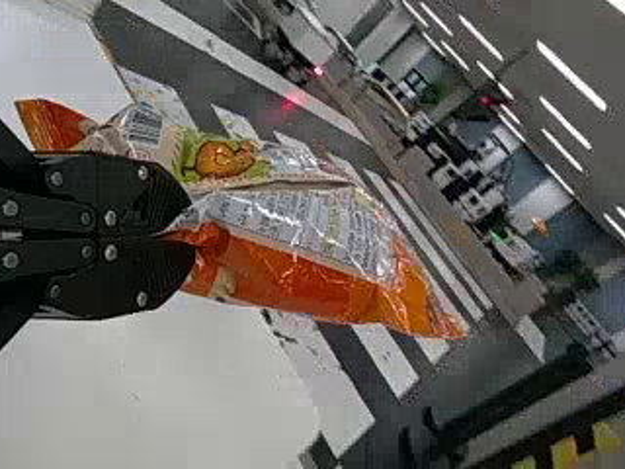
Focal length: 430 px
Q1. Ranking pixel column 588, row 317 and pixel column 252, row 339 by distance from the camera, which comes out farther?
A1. pixel column 588, row 317

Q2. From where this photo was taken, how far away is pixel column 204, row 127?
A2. 2.66 meters

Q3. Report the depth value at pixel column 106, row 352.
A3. 0.36 meters

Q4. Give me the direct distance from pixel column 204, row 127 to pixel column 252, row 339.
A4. 2.37 meters

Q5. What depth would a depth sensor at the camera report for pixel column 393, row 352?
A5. 2.58 meters

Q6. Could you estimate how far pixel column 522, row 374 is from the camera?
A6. 4.57 meters

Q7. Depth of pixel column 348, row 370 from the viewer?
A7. 2.08 meters

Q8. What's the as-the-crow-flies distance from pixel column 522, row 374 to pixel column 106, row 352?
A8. 5.09 meters

